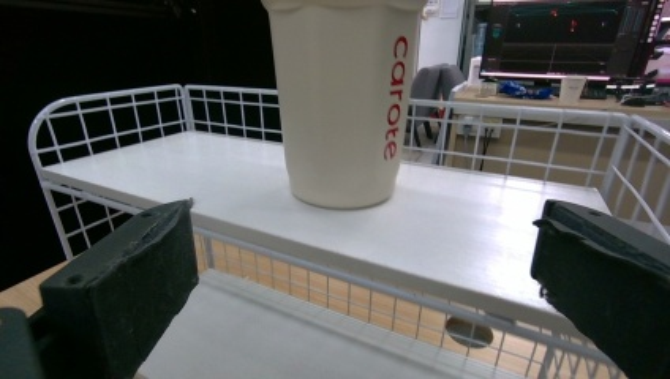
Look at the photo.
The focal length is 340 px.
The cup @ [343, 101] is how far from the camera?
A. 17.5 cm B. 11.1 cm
A.
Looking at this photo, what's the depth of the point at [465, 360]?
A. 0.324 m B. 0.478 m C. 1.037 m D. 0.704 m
A.
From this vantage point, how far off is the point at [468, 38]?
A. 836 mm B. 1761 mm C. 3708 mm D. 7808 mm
C.
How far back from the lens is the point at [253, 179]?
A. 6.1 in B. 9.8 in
B.
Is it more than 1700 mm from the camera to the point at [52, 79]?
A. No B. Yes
A.
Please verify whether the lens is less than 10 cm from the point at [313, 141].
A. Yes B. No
B.
